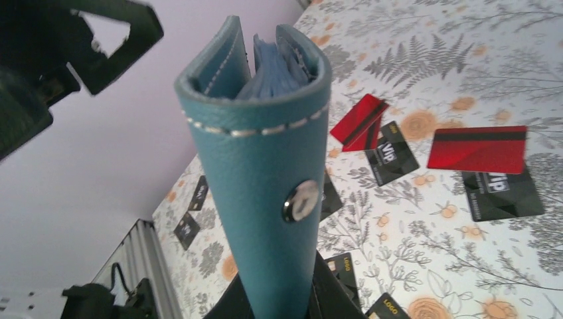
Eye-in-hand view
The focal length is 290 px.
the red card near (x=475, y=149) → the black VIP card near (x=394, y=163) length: 3 inches
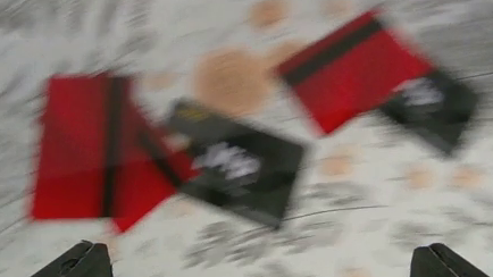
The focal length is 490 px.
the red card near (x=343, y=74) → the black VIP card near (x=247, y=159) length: 3 inches
